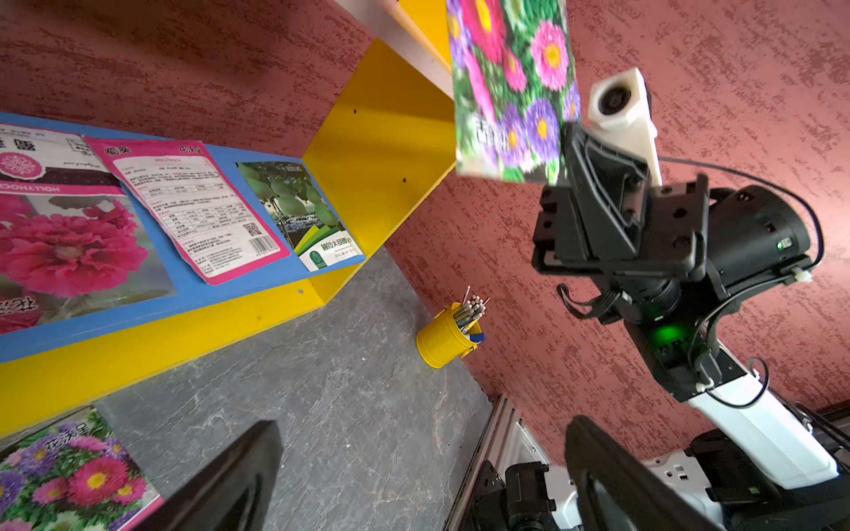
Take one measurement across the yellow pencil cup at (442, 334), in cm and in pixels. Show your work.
Physical size ≈ 8.9 cm
Edge pixels: (435, 318), (454, 358)
Apparent size = √((454 − 435)² + (358 − 318)²) = 44 px
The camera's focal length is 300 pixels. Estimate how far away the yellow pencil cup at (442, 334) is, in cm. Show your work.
Depth = focal length × physical size / apparent size = 300 × 8.9 / 44 = 60.7 cm
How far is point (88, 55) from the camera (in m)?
0.355
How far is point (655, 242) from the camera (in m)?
0.176
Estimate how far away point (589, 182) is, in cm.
15.9
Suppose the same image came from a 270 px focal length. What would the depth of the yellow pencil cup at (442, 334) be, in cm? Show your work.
Depth = focal length × physical size / apparent size = 270 × 8.9 / 44 = 54.6 cm
